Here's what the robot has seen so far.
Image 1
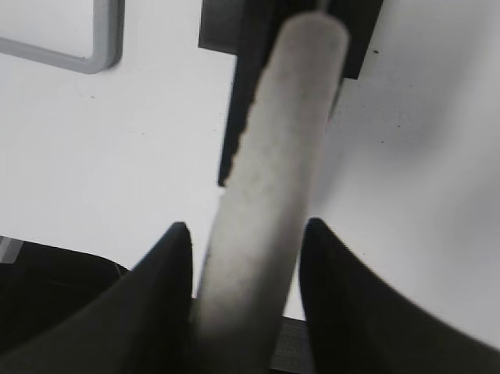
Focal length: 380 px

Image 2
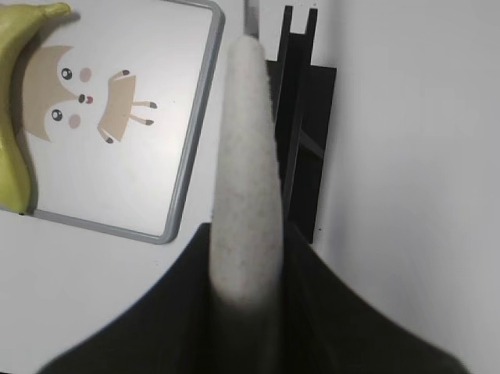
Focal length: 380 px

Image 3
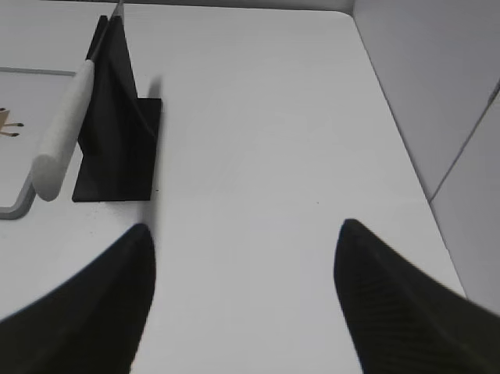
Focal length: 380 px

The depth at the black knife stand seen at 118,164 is 39.2 centimeters.
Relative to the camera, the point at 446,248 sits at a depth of 39.8 centimeters.
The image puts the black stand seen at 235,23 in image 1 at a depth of 17.3 centimeters.
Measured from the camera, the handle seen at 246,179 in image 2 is 9.4 centimeters away.
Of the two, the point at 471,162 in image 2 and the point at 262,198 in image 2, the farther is the point at 471,162 in image 2.
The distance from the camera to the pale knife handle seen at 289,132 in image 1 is 9.2 centimeters.
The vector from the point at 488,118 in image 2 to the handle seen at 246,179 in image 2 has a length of 31.4 centimeters.
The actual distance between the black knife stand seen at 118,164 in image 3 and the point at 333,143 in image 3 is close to 25.2 centimeters.
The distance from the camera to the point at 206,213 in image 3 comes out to 40.1 centimeters.
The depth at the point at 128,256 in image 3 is 9.5 centimeters.
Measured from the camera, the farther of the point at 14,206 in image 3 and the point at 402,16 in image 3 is the point at 402,16 in image 3.
